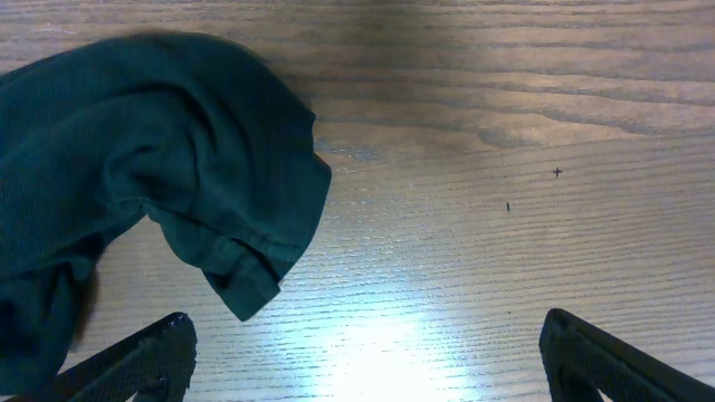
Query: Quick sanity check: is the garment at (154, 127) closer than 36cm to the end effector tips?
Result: yes
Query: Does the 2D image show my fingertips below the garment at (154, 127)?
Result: yes
